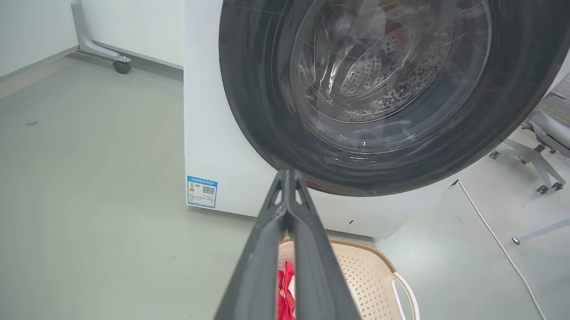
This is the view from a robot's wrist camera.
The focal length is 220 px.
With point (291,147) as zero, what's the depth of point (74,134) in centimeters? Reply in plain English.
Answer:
The additional distance from the camera to point (74,134), beyond point (291,147), is 13.5cm.
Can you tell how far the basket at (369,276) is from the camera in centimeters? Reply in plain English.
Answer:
The camera's distance to the basket at (369,276) comes out to 47.1cm.
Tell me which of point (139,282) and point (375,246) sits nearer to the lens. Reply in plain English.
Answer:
In the depth comparison of point (139,282) and point (375,246), the closer one is point (139,282).
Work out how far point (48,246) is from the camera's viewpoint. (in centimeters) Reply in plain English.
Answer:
From where the picture was taken, point (48,246) is about 39.0cm away.
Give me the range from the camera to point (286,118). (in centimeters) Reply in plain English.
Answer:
Point (286,118) has a depth from the camera of 38.7cm.
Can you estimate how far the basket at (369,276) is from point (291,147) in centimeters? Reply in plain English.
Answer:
distance from point (291,147) to the basket at (369,276) is roughly 32.9cm
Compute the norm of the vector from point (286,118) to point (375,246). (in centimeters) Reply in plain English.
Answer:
In the real scene, point (286,118) and point (375,246) are separated by 55.5cm, point to point.
